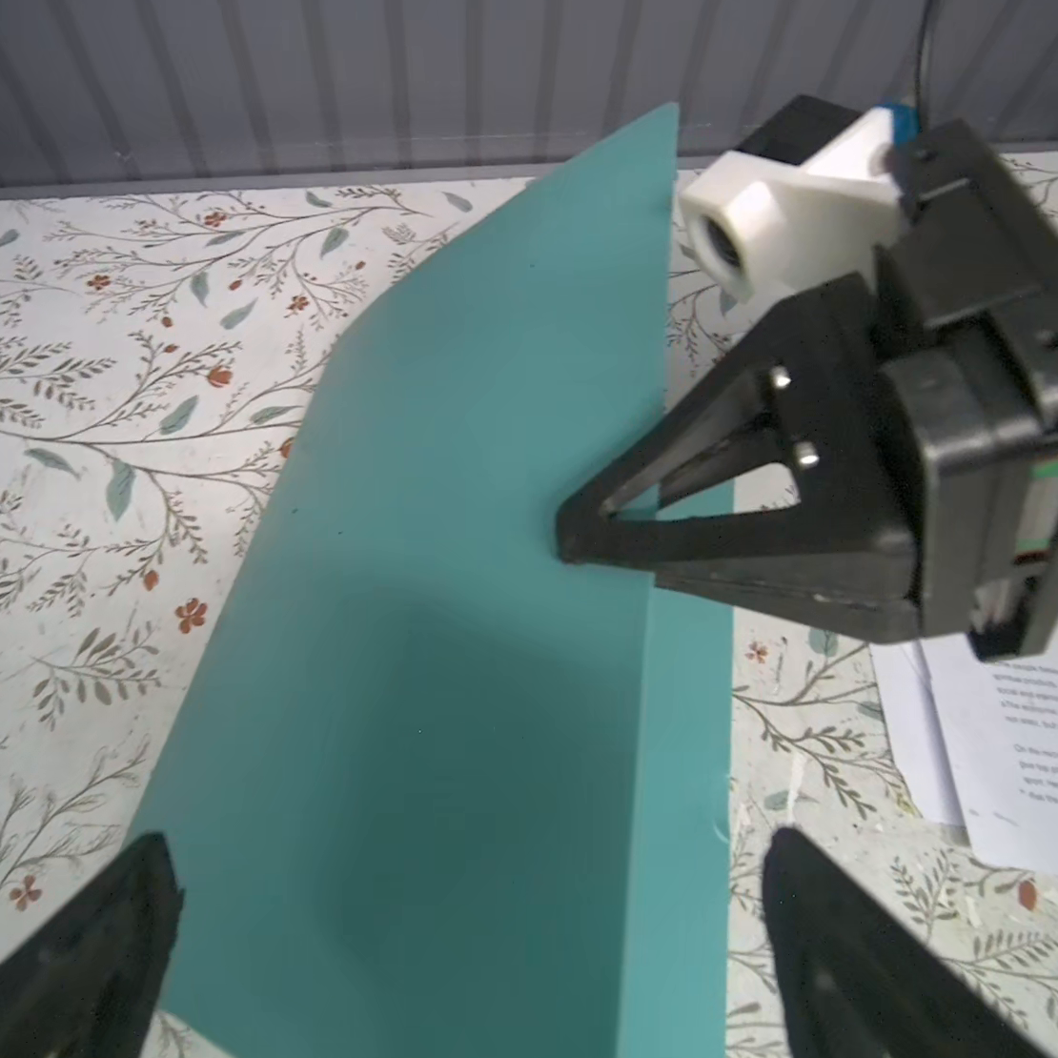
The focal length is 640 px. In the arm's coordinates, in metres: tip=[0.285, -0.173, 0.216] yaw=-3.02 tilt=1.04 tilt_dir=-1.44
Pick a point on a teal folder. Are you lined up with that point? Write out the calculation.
Teal folder: at (437, 800)
Going straight down, the gripper lands at: (460, 896)
Error right in the picture ≈ -0.006 m
Error up in the picture ≈ 0.020 m
Picture right, in the arm's axes = (cos(yaw), sin(yaw)) = (cos(-3.02), sin(-3.02)) = (-0.993, -0.121)
Picture up, in the arm's axes = (-sin(yaw), cos(yaw)) = (0.121, -0.993)
Move = error right × picture right + error up × picture up = -0.006 × (-0.993, -0.121) + 0.020 × (0.121, -0.993) = (0.008, -0.019) m
New position = tip + move = (0.285, -0.173) + (0.008, -0.019) = (0.293, -0.192) m
Length of the move = √(0.008² + (-0.019)²) = 0.021 m
Lined up (within 0.02 m)? 0.021 ≥ 0.02, so no
